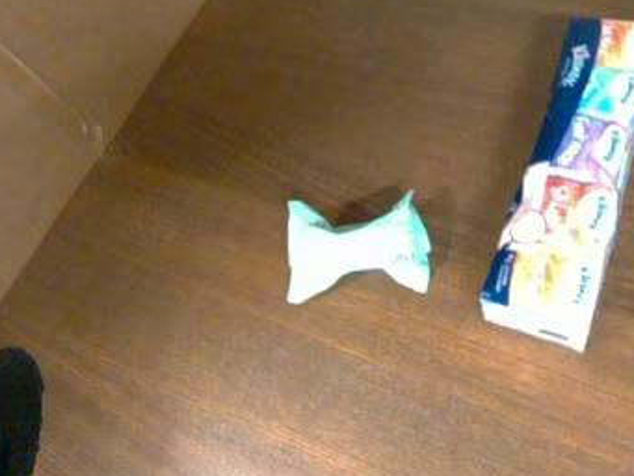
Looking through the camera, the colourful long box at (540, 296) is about 15.9 in away.
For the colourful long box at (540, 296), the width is 2.6 in.
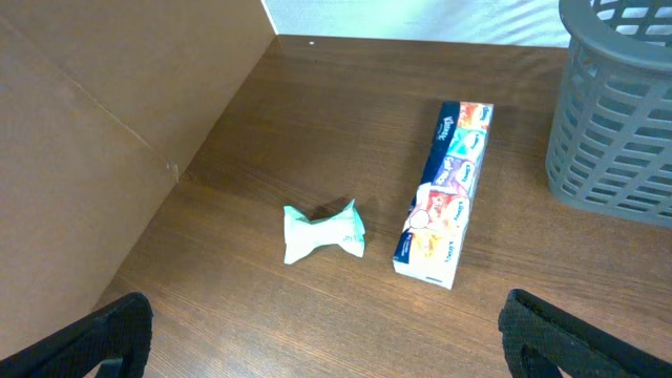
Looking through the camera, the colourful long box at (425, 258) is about 15.9 in away.
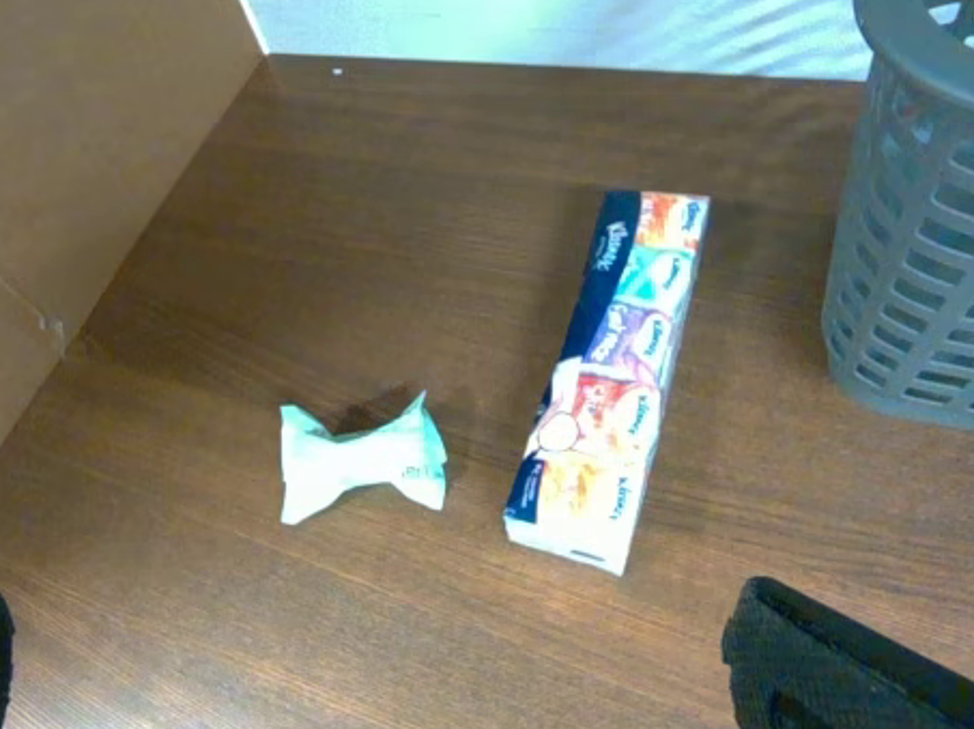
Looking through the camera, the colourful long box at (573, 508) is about 15.9 in away.
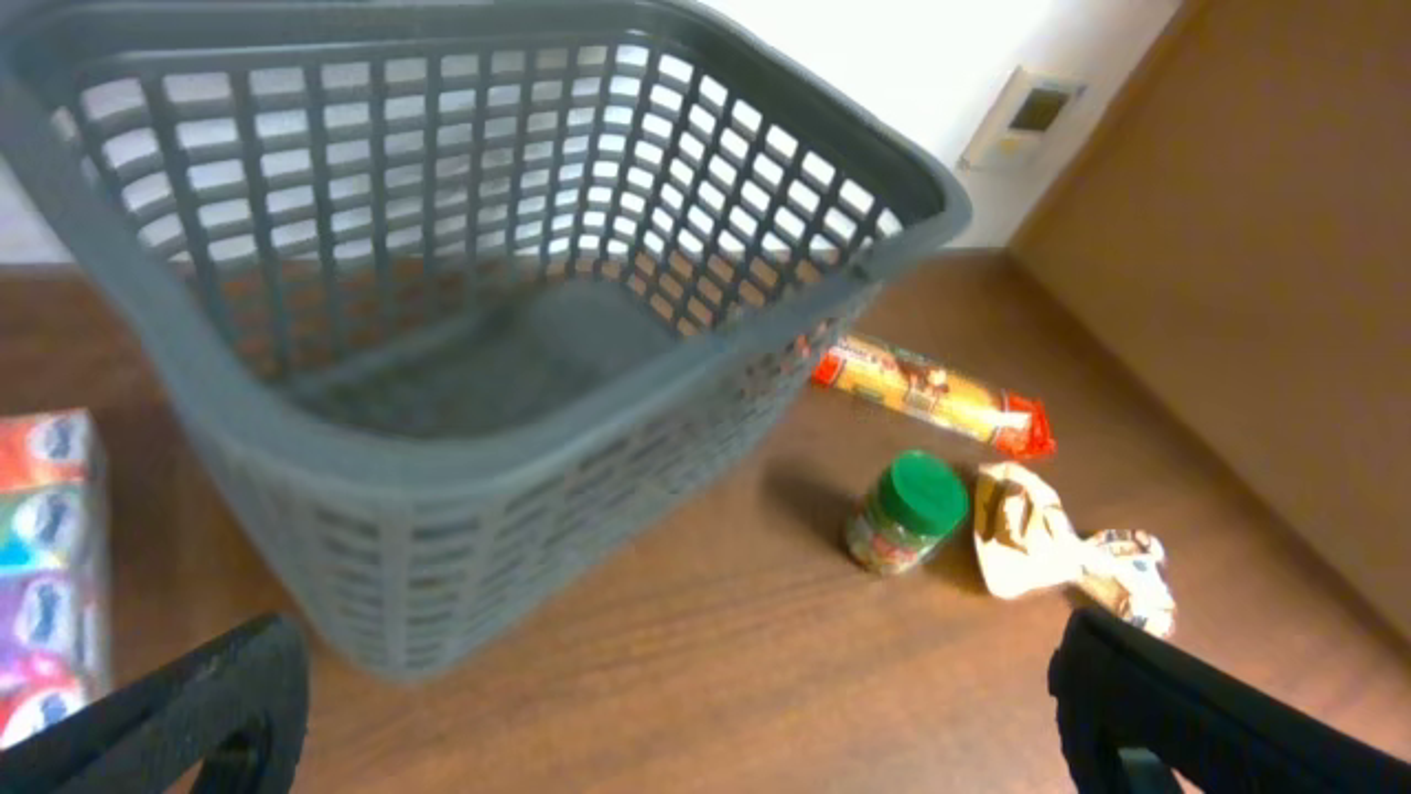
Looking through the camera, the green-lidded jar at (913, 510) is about 20.7 in away.
